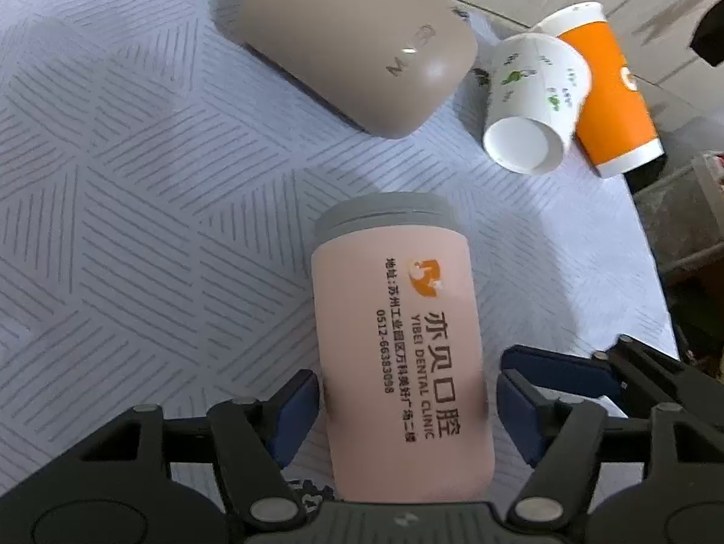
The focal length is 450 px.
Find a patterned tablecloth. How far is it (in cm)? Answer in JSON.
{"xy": [66, 215], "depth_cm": 14.3}
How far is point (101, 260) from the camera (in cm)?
14.7
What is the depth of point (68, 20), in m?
0.158
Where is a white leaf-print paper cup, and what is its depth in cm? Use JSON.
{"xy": [537, 100], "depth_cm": 24.3}
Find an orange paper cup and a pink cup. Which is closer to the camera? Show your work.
Orange paper cup: pixel (616, 94), depth: about 30.0 cm
Pink cup: pixel (398, 360), depth: about 13.5 cm
Compare the depths: 13.5 < 30.0
Closer: pink cup
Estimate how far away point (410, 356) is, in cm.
13.5
